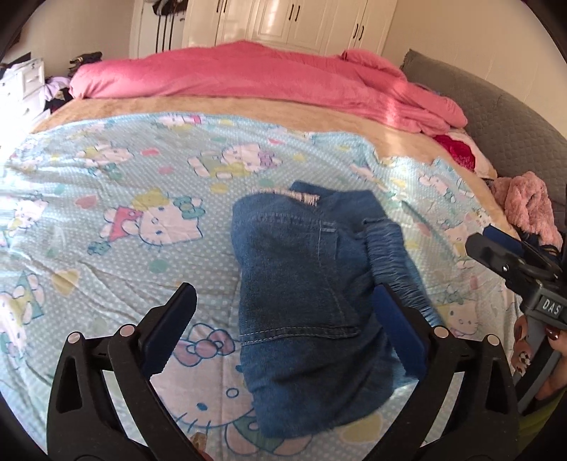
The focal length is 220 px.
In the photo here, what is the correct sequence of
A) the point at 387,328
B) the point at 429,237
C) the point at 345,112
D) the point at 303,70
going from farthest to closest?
the point at 345,112
the point at 303,70
the point at 429,237
the point at 387,328

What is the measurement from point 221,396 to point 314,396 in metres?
0.070

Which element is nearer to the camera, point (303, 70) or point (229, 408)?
point (229, 408)

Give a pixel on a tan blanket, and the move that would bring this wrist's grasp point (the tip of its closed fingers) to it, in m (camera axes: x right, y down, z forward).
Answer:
(212, 106), offset (-0.169, -0.320, 0.316)

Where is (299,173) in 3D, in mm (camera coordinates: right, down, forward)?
(23, -75, 305)

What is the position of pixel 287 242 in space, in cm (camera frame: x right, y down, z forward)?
(0.3, 1.1, 16.1)

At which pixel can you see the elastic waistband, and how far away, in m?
(393,262), 0.150 m

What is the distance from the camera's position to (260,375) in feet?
0.316

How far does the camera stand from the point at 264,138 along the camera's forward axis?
35.4 cm

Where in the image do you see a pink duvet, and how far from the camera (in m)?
(255, 74), 0.533 m

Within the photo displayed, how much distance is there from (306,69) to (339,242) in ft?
2.277

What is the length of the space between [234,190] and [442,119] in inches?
45.40

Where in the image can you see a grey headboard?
(503, 117)

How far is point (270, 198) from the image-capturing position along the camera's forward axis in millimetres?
193

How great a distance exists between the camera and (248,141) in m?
0.343

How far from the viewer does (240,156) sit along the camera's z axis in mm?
309

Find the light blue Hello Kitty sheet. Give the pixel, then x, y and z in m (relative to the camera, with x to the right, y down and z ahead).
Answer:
[124,220], at (-0.171, -0.006, 0.190)

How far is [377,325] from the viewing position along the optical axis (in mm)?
121

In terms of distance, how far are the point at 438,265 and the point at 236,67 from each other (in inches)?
27.36

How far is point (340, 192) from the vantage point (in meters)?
0.255

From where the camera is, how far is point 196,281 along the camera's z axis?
17.0 centimetres

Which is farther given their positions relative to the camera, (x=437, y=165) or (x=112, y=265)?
(x=437, y=165)
